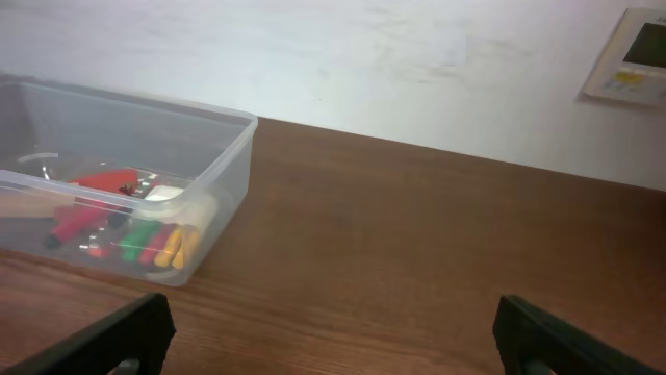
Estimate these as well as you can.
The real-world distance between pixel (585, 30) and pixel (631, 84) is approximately 0.119 m.
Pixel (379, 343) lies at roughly 0.277 m from the camera.
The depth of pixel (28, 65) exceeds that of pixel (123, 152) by 0.206 m.
